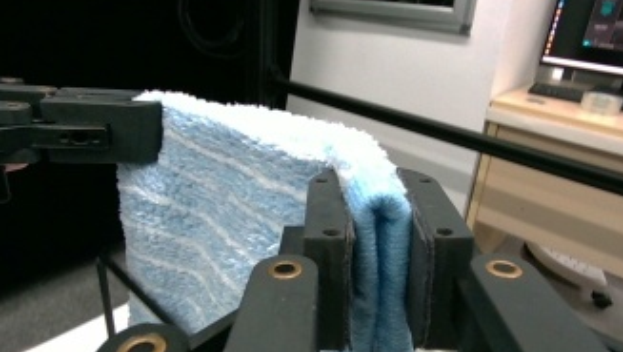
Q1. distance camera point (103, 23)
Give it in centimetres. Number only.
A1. 118

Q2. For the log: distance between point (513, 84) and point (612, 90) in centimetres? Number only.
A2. 37

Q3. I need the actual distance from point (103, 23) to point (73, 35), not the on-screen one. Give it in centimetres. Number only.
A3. 9

